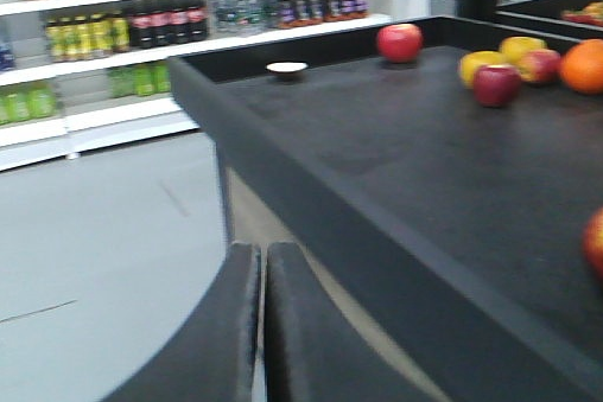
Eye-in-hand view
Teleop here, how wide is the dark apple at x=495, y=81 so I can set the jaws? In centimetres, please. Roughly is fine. 8cm
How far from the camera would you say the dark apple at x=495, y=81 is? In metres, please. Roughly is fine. 1.00m
